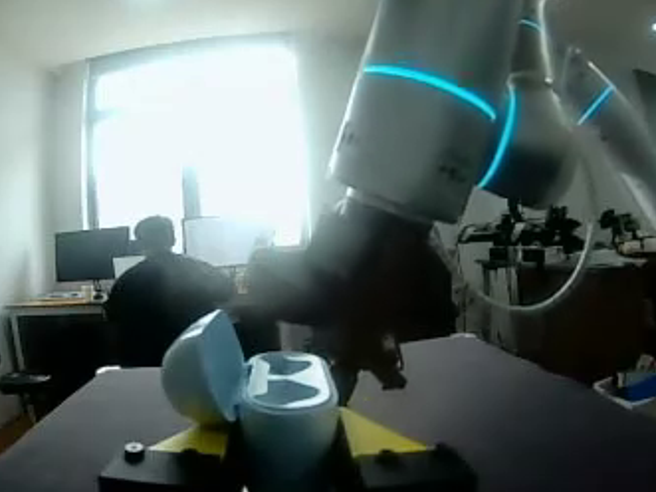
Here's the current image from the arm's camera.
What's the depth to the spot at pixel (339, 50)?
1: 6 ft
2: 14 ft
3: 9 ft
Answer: 3
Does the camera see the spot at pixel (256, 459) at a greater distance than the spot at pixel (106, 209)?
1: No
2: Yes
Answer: 1
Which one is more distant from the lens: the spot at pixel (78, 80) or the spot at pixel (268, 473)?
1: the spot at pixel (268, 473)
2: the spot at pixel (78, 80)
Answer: 2
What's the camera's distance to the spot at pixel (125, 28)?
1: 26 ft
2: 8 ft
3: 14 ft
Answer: 2
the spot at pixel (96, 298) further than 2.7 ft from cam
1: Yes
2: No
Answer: 1
